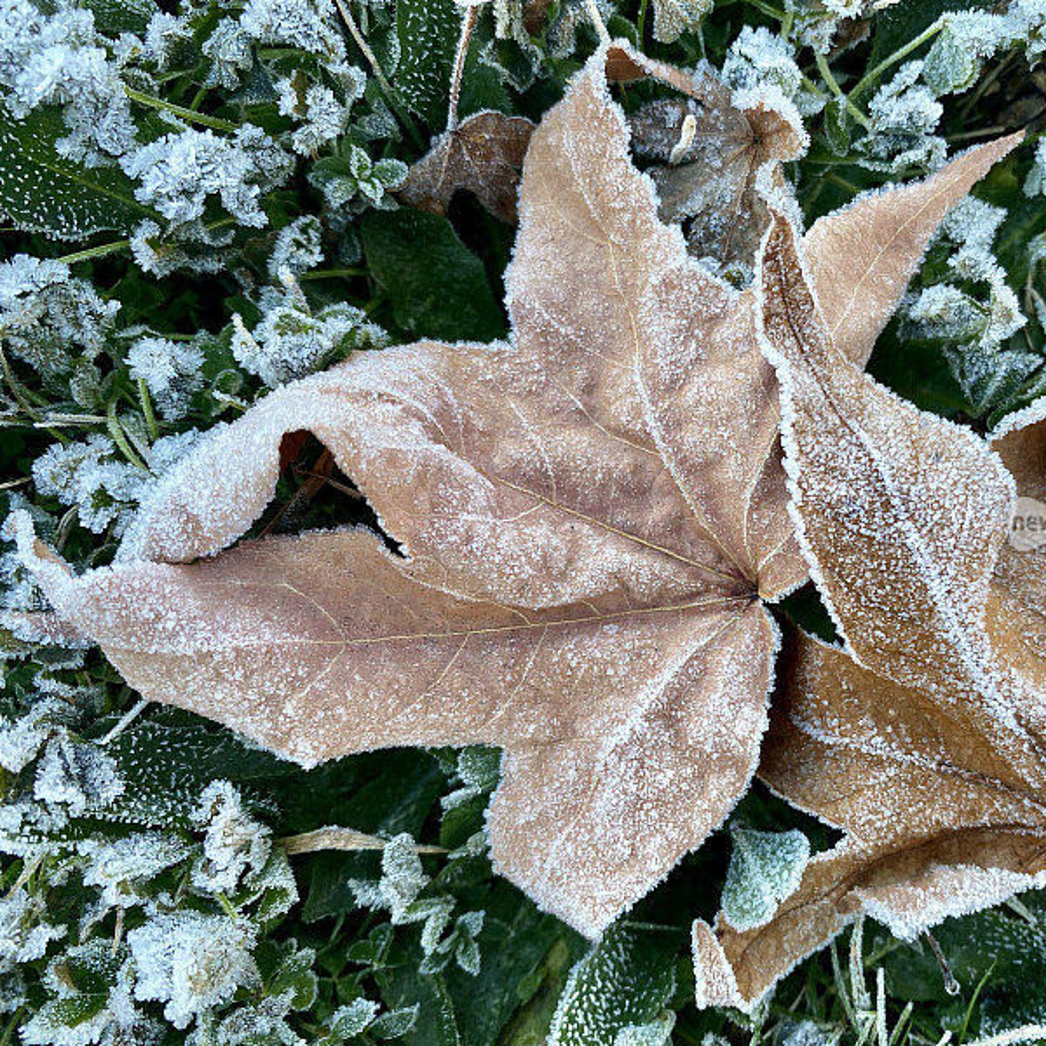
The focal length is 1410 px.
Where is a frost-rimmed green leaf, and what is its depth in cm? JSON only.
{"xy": [762, 874], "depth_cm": 19.9}
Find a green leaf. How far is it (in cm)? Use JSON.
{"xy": [189, 767], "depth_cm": 21.3}
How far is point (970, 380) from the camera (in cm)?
22.4
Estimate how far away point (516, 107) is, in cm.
22.4
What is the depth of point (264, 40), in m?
0.210
